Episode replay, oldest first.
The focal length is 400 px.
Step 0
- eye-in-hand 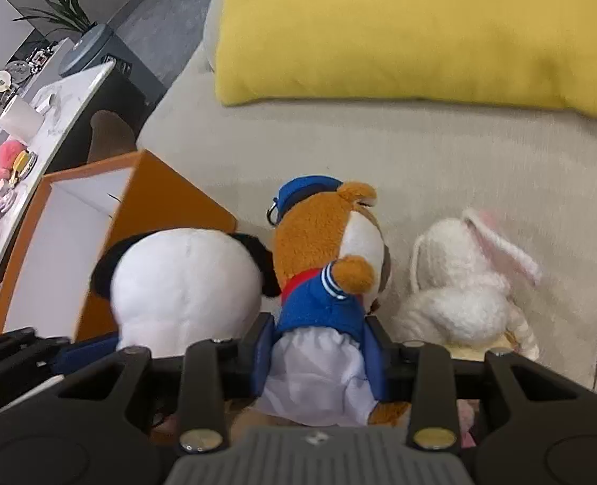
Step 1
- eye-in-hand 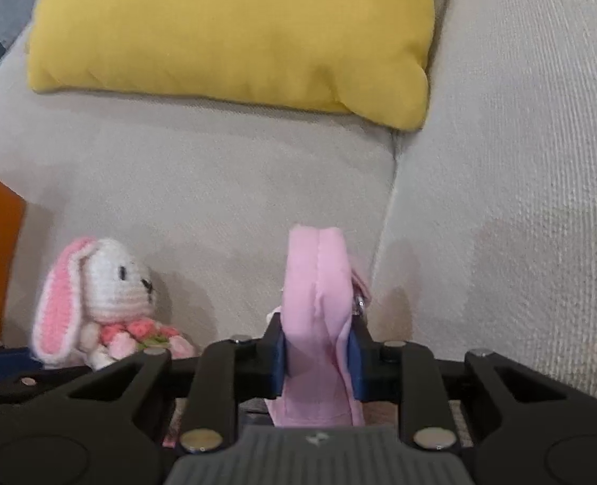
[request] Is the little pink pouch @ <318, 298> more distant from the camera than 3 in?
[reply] yes
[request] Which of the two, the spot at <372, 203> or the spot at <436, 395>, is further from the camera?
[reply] the spot at <372, 203>
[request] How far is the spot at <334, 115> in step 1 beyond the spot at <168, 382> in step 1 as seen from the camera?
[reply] 8.9 in
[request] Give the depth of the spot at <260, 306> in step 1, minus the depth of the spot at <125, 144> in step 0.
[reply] -11.6 in
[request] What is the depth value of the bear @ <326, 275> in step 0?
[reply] 5.4 in
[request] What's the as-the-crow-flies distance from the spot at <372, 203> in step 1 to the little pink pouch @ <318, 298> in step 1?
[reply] 6.8 in
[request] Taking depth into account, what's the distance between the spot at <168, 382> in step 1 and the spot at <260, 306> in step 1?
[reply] 7.2 in
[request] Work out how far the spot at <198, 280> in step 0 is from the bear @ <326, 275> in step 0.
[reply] 3.6 in
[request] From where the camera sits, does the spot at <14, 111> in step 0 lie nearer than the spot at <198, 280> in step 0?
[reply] no
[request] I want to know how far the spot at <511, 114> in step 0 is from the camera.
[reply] 10.5 in
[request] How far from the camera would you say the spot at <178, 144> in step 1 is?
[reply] 12.4 in
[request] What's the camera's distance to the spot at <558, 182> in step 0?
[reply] 9.1 in
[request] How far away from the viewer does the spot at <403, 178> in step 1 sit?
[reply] 10.9 in
